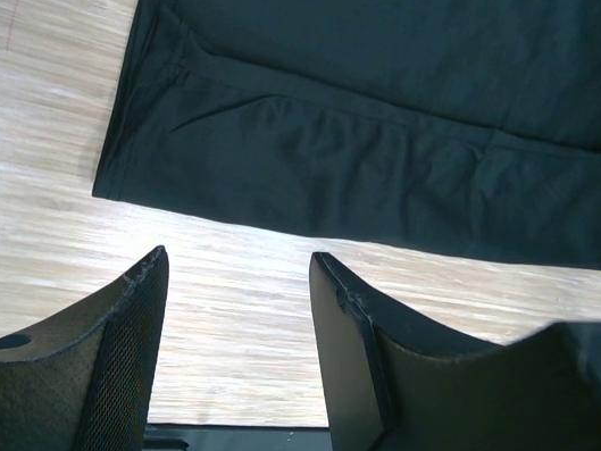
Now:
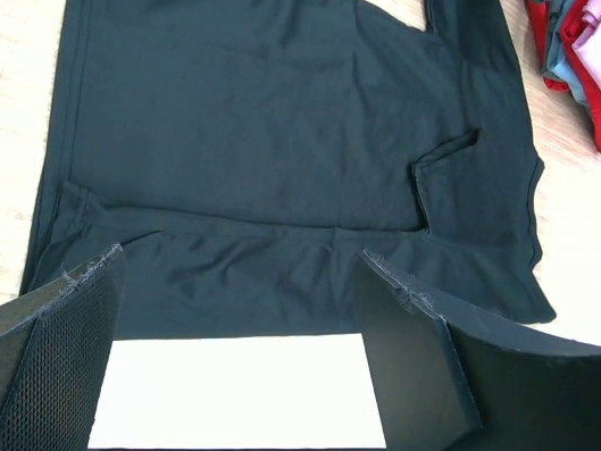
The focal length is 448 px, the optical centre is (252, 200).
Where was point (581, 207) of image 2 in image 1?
out of view
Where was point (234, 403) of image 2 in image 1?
[291, 389]
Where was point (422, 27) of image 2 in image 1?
out of view
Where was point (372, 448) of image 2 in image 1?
hidden
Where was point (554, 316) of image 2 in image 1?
out of view
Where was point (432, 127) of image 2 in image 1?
out of view
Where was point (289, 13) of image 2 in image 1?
out of view
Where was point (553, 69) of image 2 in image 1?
out of view
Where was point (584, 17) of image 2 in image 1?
out of view
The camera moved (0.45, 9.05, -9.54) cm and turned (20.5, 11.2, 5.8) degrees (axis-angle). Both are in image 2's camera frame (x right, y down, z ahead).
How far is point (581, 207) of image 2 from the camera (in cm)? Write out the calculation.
In image 1: out of view, so can't triangulate
Depth ≈ 64.3 cm
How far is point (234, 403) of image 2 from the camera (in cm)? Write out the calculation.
In image 1: (291, 389)
Lens distortion: small
Without the rotation = (291, 389) rotated by (-20.5, -11.2, -5.8) degrees = (235, 620)
Disparity in y = 620 - 403 = 217 px
Pixels from centre = 620 - 200 = 420 px
Depth = (focal length · move down - pixels from centre · move ahead) / disparity = (448 · 9.05 - 420 · (-9.54)) / 217 = (4054.4 - (-4006.8)) / 217 = 8061.2 / 217 = 37.1 cm
